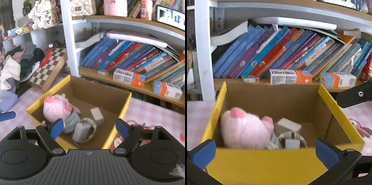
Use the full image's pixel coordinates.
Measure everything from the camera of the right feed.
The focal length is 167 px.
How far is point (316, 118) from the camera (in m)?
0.421
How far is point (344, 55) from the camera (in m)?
0.590
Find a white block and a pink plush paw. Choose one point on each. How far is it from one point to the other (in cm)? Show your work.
White block: pixel (288, 125), depth ≈ 37.4 cm
Pink plush paw: pixel (246, 129), depth ≈ 24.5 cm
Gap across the image ≈ 8.1 cm
Depth gap = 37.4 − 24.5 = 12.9 cm
Total distance = √(gap across the image² + depth gap²) = √(8.1² + 12.9²) = 15.2 cm
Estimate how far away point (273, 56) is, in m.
0.568
